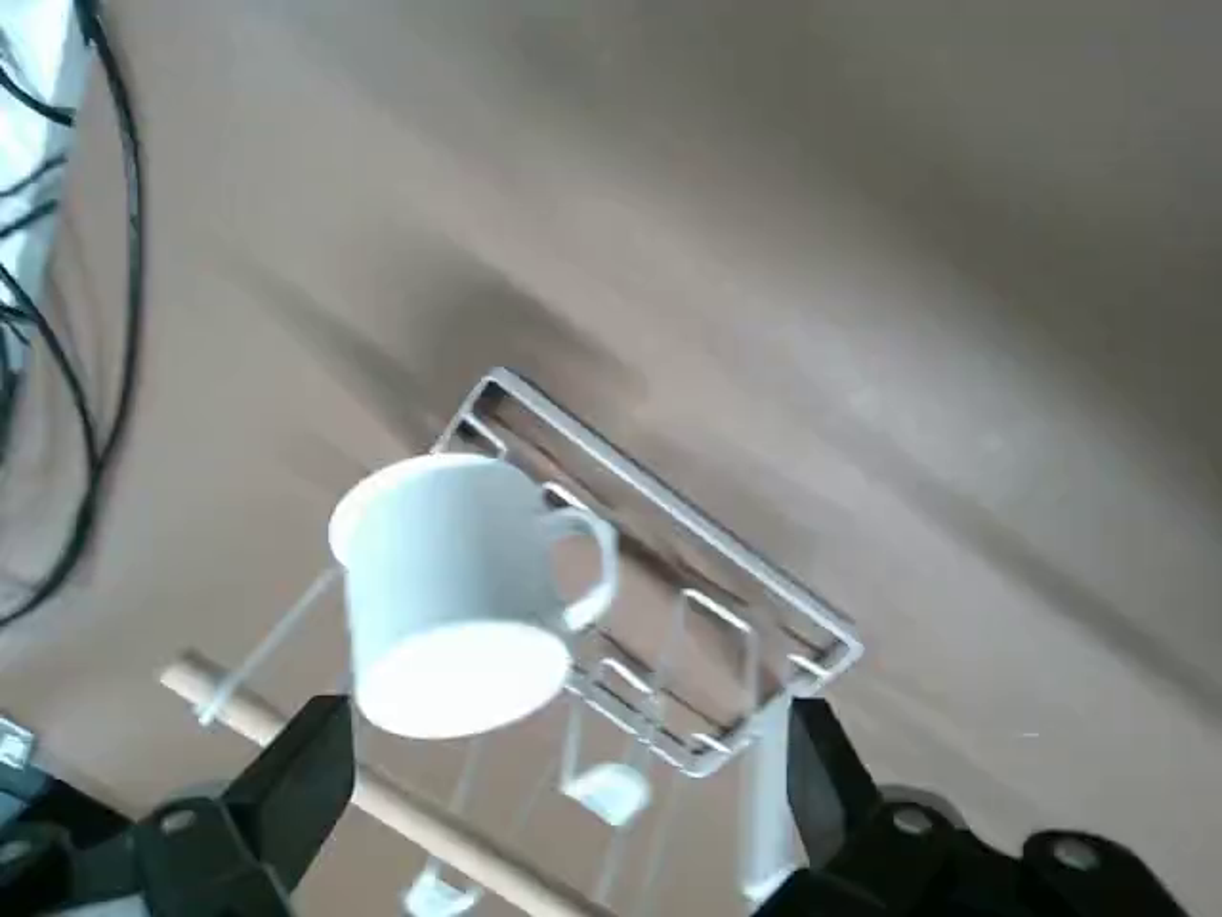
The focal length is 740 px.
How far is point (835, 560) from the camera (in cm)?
36.1
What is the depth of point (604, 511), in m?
0.373
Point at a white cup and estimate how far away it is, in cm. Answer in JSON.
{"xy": [459, 597], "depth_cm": 21.3}
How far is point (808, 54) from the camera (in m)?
0.269
